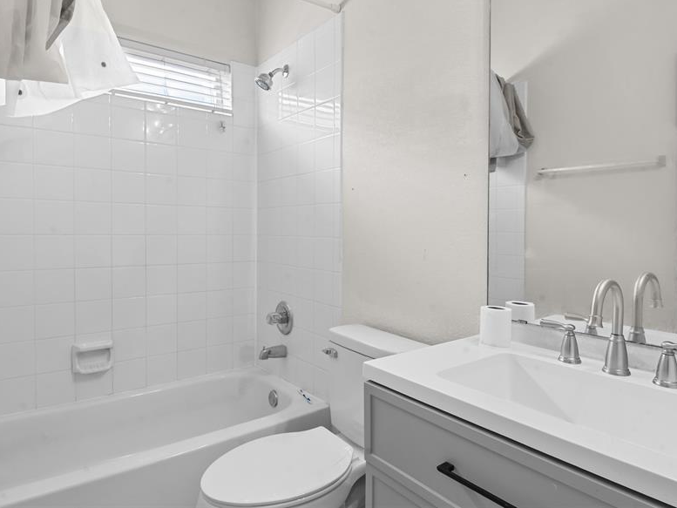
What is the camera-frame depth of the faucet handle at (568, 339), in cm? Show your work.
Edge pixels: (553, 320), (577, 364)
Physical size across the line of sight ≈ 12.3 cm
Apparent size = √((577 - 553)² + (364 - 320)²) = 50 px
Focal length ≈ 400 px
Depth = focal length · physical size / apparent size = 400 · 12.3 / 50 = 98.4 cm
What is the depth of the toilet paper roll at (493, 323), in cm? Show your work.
Edge pixels: (495, 305), (495, 346)
Physical size across the line of sight ≈ 11.0 cm
Apparent size = 346 - 305 = 41 px
Depth = focal length · physical size / apparent size = 400 · 11.0 / 41 = 107.3 cm
